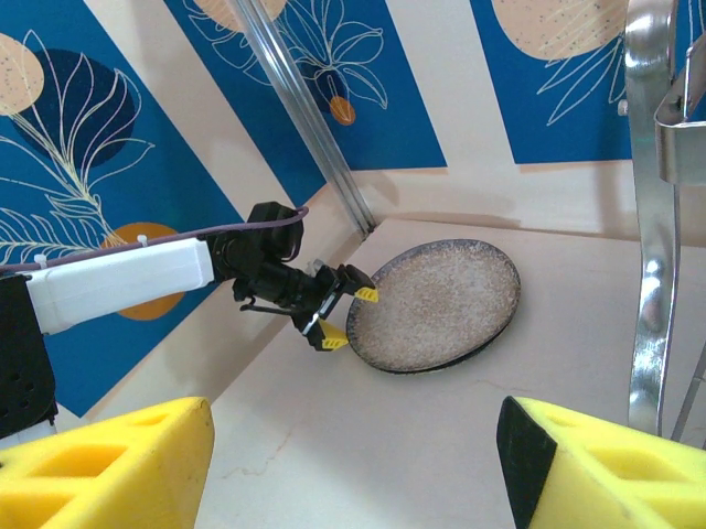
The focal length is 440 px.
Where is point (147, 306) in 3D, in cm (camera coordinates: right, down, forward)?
(-33.9, 7.1, 71.8)

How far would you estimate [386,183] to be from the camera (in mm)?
889

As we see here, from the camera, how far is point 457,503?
0.454 m

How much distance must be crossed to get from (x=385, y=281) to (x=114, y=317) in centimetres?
44.5

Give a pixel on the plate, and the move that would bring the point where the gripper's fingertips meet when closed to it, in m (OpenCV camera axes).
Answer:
(435, 303), offset (0.127, 0.026, 0.566)

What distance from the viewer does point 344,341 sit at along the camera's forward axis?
67.1 cm

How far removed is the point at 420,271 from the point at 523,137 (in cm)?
25.9

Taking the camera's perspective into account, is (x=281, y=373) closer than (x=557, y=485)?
No

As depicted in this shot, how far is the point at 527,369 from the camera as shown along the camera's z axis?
0.535 meters

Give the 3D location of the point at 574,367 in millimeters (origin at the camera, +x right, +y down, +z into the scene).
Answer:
(264, 122, 509)

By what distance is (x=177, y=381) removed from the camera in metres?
0.769

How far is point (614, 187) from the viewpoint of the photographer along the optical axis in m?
0.586

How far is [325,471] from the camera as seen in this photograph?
1.818ft

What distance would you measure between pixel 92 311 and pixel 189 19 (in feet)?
1.772

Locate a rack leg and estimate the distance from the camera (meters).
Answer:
[650,222], 0.264 meters

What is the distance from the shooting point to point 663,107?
0.198 m

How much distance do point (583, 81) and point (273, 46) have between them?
528mm

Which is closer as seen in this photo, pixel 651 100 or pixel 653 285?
pixel 651 100

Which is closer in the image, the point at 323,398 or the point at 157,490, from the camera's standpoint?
the point at 157,490
